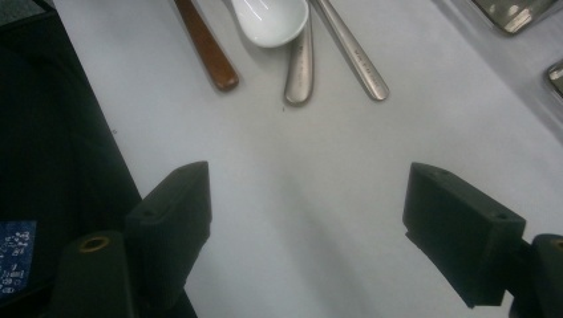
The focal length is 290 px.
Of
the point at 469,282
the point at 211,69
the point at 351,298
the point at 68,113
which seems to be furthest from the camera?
the point at 68,113

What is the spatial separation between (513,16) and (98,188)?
0.320 m

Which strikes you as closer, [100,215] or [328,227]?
[328,227]

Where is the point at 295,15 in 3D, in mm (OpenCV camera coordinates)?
(9, -91, 181)

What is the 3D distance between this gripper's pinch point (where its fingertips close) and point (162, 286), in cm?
6.3

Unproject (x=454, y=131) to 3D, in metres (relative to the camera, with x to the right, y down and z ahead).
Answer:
(0.112, -0.018, 0.184)

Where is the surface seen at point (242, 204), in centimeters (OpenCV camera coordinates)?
(-2.3, 2.7, 17.1)

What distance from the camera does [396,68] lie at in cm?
19.6

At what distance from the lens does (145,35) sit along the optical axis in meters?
0.200

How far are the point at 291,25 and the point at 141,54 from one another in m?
0.104

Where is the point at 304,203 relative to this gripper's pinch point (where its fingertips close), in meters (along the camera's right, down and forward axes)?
(0.005, 0.020, 0.060)

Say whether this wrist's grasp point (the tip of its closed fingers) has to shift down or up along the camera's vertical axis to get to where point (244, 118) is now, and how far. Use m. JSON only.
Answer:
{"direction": "up", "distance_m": 0.032}

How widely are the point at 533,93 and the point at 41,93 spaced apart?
1.146 feet

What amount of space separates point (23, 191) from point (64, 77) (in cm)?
9.9

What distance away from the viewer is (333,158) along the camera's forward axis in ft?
0.587

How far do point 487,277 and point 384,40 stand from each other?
0.574 ft

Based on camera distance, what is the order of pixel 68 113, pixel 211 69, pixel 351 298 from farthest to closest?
pixel 68 113
pixel 211 69
pixel 351 298

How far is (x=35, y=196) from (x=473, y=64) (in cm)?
30.6

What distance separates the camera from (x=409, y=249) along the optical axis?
0.166 m

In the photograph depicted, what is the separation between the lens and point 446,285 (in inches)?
6.34

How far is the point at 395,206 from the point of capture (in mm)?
172

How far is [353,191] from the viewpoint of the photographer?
0.571 feet

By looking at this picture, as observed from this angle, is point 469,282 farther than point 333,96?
No

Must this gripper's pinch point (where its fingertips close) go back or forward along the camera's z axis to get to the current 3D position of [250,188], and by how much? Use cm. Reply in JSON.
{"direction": "forward", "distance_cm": 6.1}

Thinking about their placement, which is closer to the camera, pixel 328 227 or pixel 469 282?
pixel 469 282

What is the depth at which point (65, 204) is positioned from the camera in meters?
0.195

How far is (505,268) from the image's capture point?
6.7 centimetres
